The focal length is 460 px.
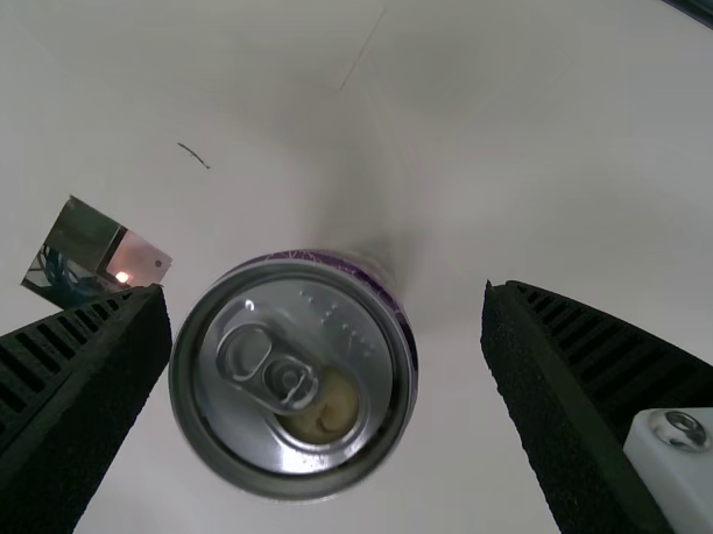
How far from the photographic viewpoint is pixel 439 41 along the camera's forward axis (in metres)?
0.25

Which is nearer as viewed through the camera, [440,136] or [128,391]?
[128,391]

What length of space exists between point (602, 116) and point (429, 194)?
10.2 centimetres

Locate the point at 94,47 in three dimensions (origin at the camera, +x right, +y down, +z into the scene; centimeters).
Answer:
(-14.9, -12.6, 25.9)

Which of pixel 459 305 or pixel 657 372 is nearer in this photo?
pixel 657 372

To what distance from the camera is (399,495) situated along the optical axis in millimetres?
257

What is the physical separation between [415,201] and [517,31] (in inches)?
4.21

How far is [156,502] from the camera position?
265mm

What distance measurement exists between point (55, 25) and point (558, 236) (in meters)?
0.31

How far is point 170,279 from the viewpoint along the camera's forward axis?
0.856 feet

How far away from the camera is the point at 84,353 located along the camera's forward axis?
8.5 cm

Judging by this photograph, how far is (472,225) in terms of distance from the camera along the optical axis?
9.83 inches

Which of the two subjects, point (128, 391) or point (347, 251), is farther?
point (347, 251)

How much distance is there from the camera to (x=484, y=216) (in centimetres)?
24.9

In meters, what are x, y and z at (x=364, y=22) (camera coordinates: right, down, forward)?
(0.004, -0.134, 0.250)

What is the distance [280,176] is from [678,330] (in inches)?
9.21

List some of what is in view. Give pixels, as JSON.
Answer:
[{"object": "purple can", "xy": [294, 378]}]

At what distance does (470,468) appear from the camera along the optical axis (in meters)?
0.25
